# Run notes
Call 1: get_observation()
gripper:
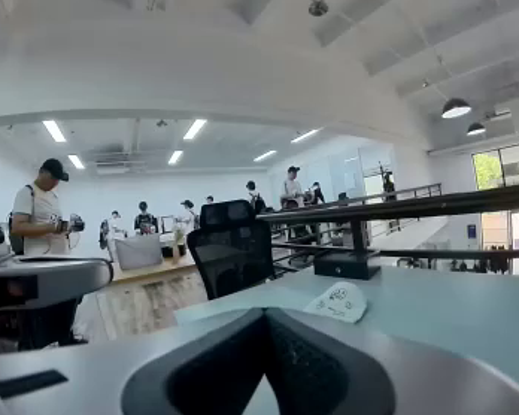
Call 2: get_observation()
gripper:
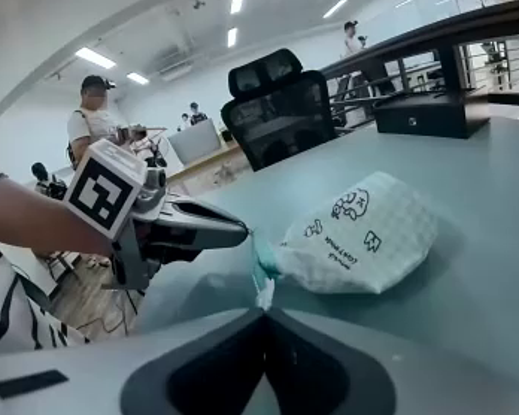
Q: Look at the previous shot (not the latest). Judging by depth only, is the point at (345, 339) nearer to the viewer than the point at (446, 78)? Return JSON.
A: {"estimate": true}
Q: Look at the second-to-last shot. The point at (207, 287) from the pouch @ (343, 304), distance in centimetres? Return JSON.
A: {"estimate_cm": 89}
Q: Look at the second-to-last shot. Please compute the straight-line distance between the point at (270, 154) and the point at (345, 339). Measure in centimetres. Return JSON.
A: {"estimate_cm": 547}
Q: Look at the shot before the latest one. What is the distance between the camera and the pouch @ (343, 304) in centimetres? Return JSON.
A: {"estimate_cm": 56}
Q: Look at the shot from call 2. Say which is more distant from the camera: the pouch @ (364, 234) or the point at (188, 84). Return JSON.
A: {"estimate": "point at (188, 84)"}
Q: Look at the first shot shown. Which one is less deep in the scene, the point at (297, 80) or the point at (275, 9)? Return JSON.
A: {"estimate": "point at (275, 9)"}
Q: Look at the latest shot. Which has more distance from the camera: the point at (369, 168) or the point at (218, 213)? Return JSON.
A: {"estimate": "point at (369, 168)"}
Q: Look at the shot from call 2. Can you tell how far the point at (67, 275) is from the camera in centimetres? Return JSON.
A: {"estimate_cm": 297}
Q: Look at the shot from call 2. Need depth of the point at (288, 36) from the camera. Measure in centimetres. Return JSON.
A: {"estimate_cm": 461}
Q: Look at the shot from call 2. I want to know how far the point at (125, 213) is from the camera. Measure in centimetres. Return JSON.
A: {"estimate_cm": 19}
